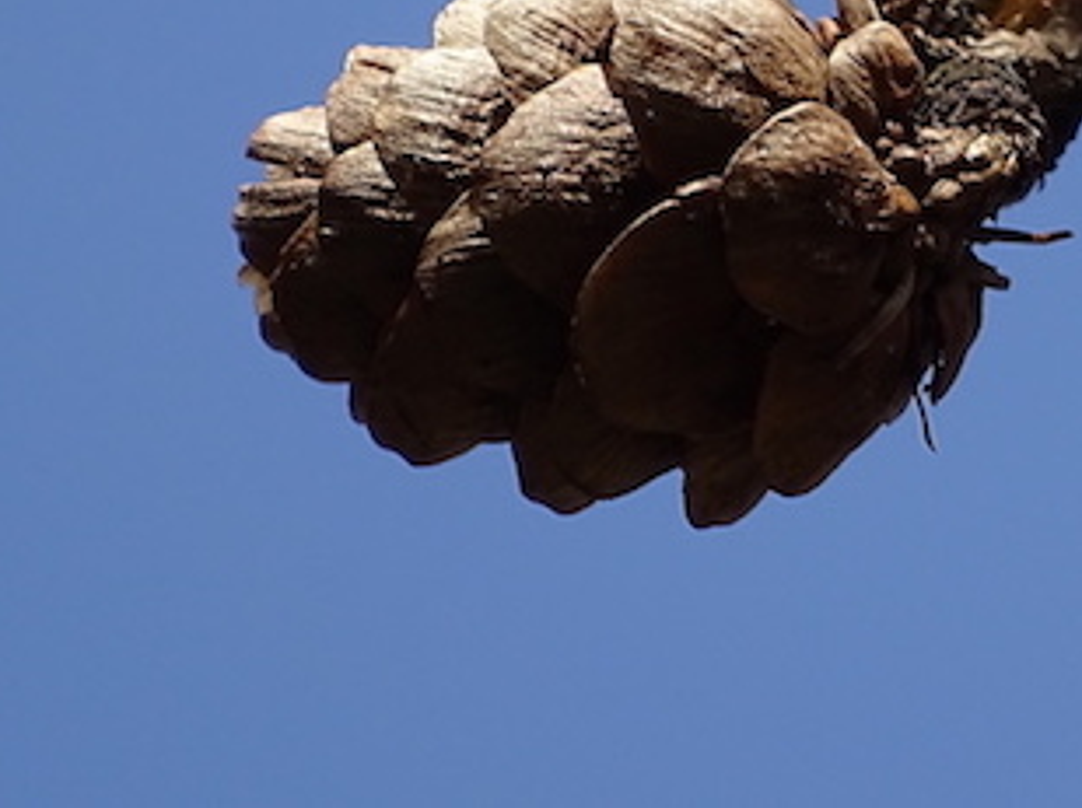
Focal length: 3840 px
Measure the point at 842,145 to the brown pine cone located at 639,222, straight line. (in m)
Around 0.009m.

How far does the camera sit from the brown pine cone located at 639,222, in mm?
Looks like 157mm.

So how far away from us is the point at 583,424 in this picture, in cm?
Estimated at 16.2cm.

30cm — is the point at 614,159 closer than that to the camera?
Yes.

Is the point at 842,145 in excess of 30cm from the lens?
No.

